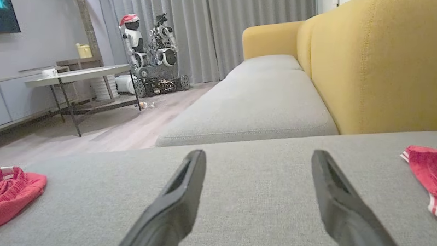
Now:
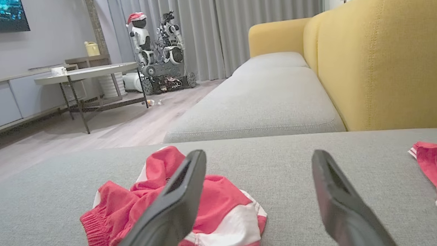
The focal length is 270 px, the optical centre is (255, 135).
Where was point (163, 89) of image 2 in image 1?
[156, 91]
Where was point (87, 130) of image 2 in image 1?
[79, 133]
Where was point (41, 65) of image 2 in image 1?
[32, 67]
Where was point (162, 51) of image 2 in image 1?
[155, 53]
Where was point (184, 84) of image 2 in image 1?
[177, 87]
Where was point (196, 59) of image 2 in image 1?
[189, 62]
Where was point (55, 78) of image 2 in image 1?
[46, 80]
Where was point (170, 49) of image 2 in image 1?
[164, 51]
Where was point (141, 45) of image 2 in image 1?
[134, 47]
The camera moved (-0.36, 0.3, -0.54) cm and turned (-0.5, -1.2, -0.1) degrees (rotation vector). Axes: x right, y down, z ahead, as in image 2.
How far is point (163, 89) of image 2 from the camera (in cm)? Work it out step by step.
Match in image 1: (156, 91)
Lens distortion: small
With the camera's turn undone = (156, 91) rotated by (0.5, 1.2, 0.1) degrees = (162, 89)
Disparity in x = 162 - 163 = -1 px, too small to triangulate
Estimated depth ≈ 345.3 cm
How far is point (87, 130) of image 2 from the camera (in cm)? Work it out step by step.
Match in image 1: (79, 133)
Lens distortion: small
With the camera's turn undone = (79, 133) rotated by (0.5, 1.2, 0.1) degrees = (87, 130)
Disparity in x = 87 - 87 = 0 px, too small to triangulate
Estimated depth ≈ 210.4 cm
